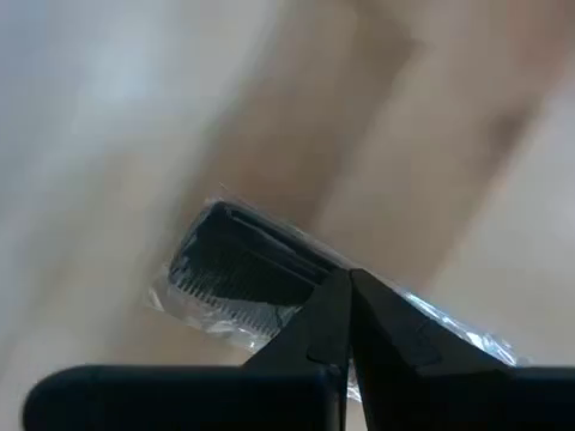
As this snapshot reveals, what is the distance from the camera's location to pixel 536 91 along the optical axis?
4.15 inches

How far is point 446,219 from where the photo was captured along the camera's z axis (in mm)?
110

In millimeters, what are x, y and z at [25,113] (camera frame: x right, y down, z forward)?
(-56, -22, 88)

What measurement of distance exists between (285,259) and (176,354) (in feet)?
0.128

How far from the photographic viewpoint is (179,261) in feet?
0.323

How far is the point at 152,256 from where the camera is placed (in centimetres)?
9.9

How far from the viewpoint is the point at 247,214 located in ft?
0.324

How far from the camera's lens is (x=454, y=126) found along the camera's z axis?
0.341 feet

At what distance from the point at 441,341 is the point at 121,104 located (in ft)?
0.273

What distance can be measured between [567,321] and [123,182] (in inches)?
5.75

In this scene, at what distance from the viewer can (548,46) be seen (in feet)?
0.338

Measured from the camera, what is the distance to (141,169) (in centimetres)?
9.4

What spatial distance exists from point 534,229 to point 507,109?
39mm

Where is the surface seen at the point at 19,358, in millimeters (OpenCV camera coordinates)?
(-66, 35, 100)

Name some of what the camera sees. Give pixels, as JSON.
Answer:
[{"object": "clear wrapper", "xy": [236, 269]}]

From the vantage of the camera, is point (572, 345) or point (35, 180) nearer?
point (35, 180)

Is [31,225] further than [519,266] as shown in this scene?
No
